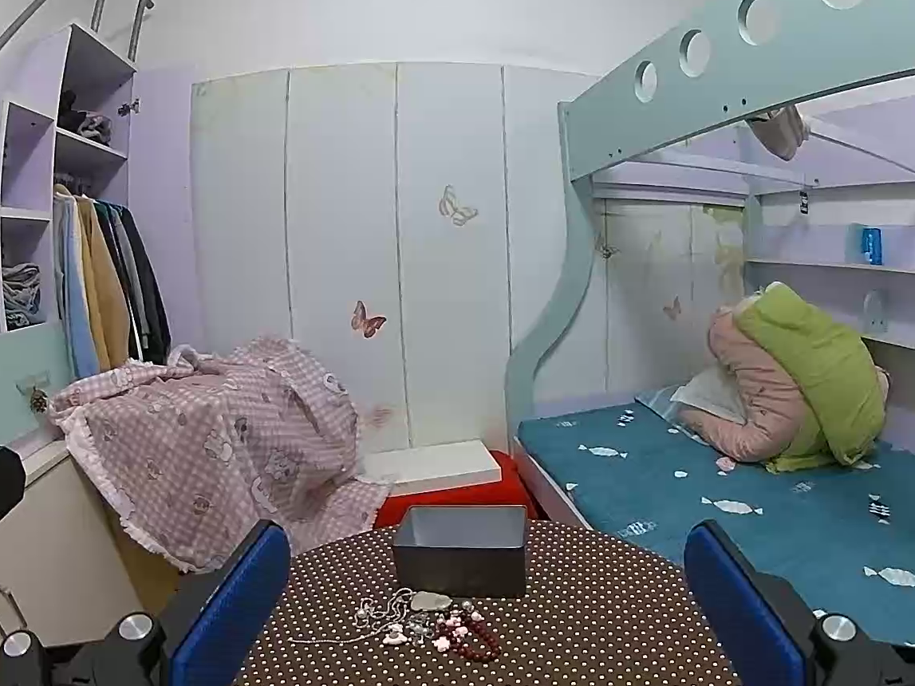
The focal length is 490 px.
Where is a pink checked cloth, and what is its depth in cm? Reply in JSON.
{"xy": [209, 448], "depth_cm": 93.4}
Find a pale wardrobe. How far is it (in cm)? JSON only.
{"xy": [392, 249], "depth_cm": 167.7}
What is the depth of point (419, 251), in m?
1.698
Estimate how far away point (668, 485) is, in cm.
131.1
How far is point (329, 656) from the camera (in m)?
0.415
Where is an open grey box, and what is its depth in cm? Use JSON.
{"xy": [460, 553], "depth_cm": 49.6}
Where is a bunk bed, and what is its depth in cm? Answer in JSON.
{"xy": [847, 546], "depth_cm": 87.7}
